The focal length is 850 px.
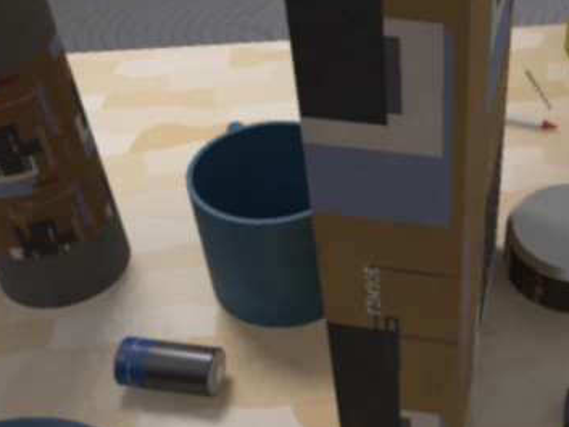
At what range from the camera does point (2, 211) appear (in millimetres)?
473

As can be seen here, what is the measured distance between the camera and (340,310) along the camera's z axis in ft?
1.119

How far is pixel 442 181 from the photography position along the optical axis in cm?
28.3

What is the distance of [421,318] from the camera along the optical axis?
13.00 inches

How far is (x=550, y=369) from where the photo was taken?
437mm

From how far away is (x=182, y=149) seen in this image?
62.8 centimetres

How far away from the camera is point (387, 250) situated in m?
0.312

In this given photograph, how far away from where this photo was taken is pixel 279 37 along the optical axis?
249.5 centimetres

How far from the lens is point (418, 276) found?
1.036 feet
